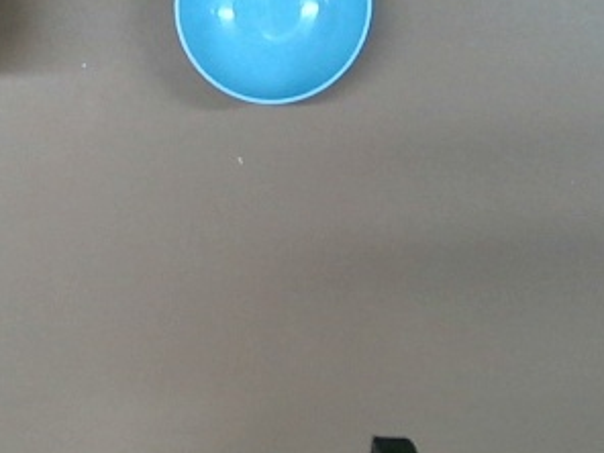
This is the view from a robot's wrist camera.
* **the spot at [335, 252] depth estimate:** 63.3 centimetres
* **measured distance the spot at [170, 256] to the blue bowl at pixel [274, 5]:** 20.8 centimetres
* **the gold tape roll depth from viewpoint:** Not in frame
